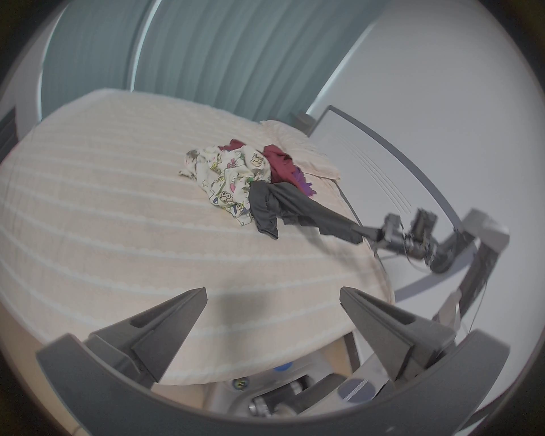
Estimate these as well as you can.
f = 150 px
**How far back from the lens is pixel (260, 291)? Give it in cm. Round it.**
about 32 centimetres

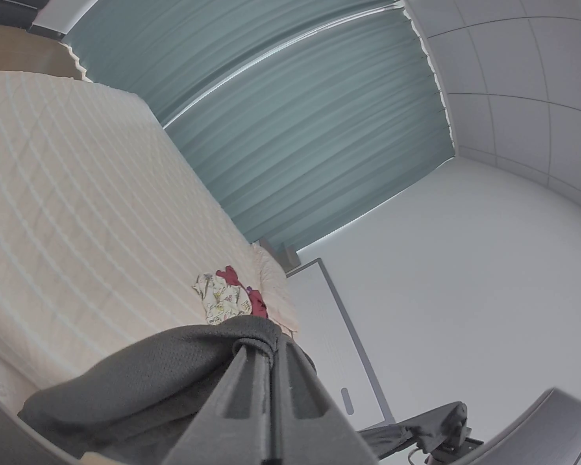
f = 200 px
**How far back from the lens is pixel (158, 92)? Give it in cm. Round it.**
about 128 centimetres

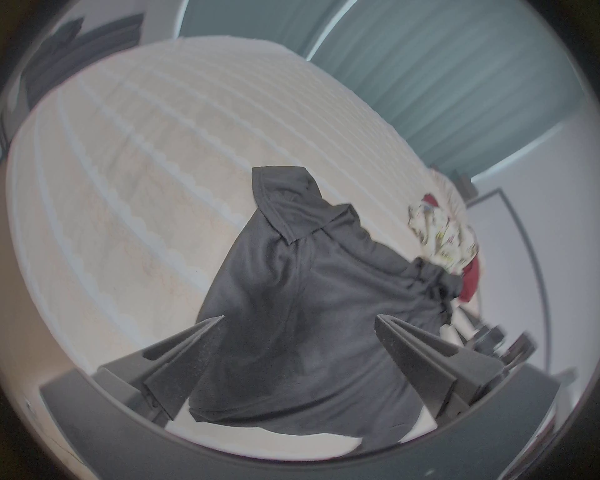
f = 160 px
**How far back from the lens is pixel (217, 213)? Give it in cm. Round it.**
about 17 centimetres

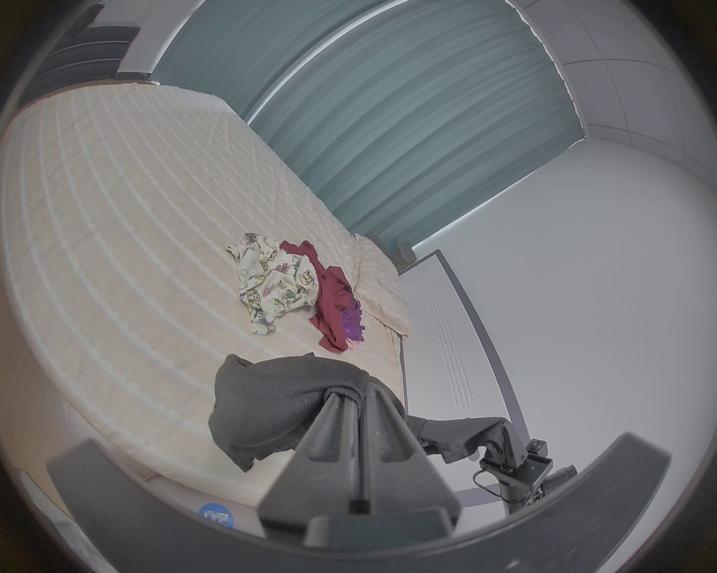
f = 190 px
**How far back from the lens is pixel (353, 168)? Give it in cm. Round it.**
about 140 centimetres

